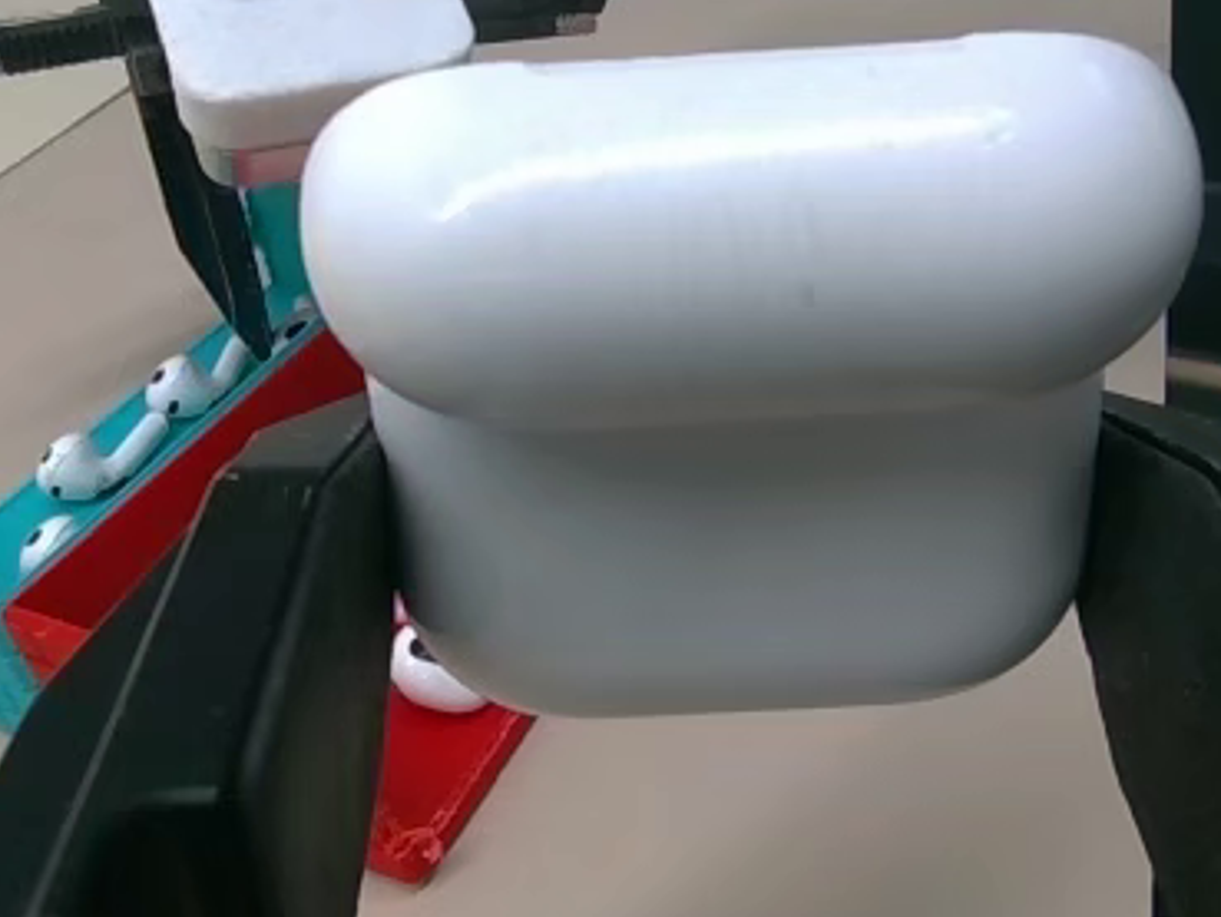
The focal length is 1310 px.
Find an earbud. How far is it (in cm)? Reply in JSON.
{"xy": [77, 475], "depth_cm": 27.1}
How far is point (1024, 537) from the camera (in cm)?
8.7
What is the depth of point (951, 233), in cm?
7.1
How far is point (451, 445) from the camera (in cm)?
8.4
